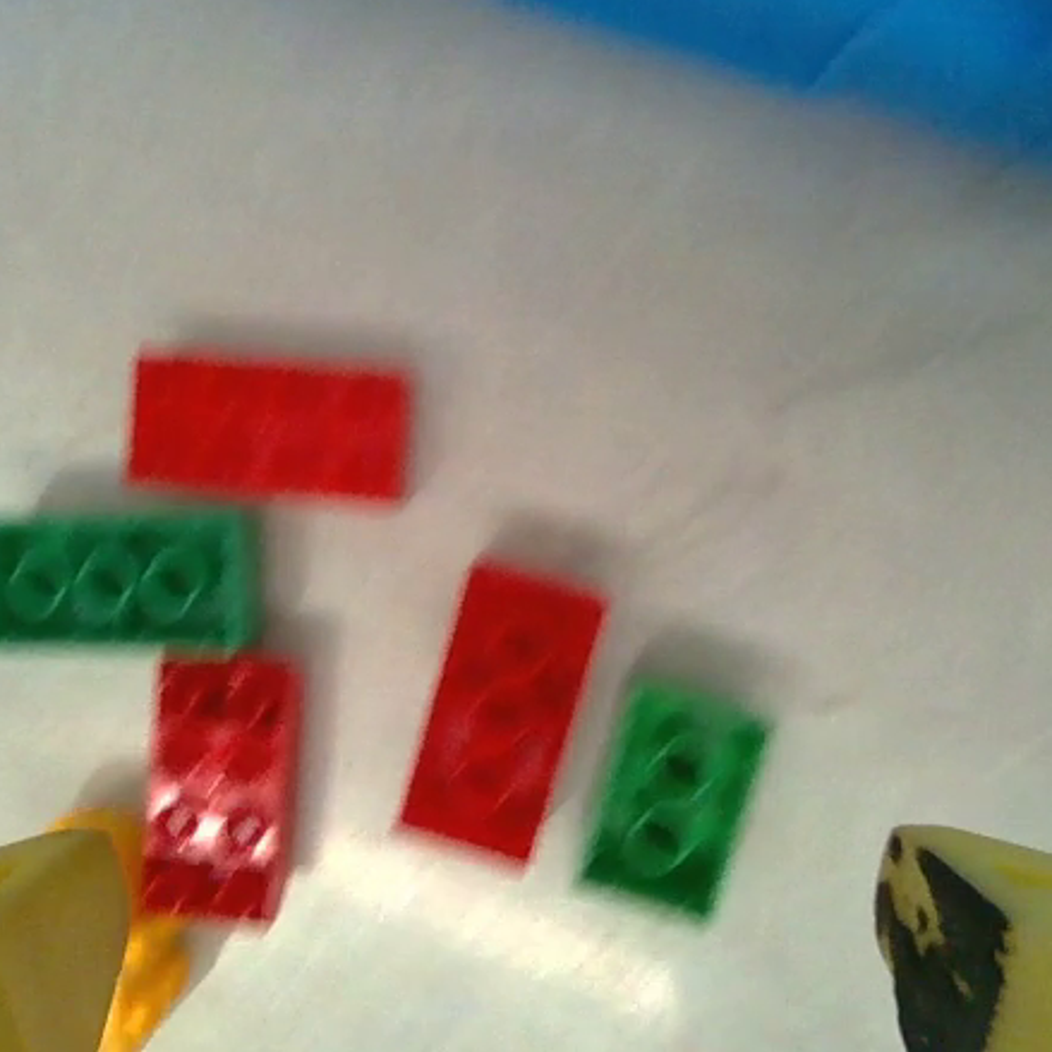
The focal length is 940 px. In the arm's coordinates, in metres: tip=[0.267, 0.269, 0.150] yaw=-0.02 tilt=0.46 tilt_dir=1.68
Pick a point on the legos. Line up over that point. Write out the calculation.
Legos: pixel (502, 708)
Where the gripper would land: (530, 682)
Error right in the picture ≈ -0.007 m
Error up in the picture ≈ -0.006 m
Picture right, in the arm's axes = (cos(yaw), sin(yaw)) = (cos(-0.02), sin(-0.02)) = (1.000, -0.020)
Picture up, in the arm's axes = (-sin(yaw), cos(yaw)) = (0.020, 1.000)
Move = error right * picture right + error up * picture up = -0.007 * (1.000, -0.020) + (-0.006) * (0.020, 1.000) = (-0.007, -0.006) m
Goal = tip + move = (0.267, 0.269) + (-0.007, -0.006) = (0.260, 0.263) m
Distance to move = sqrt((-0.007)^2 + (-0.006)^2) = 0.009 m
Lined up before moving (within 0.02 m)? 0.009 < 0.02, so yes
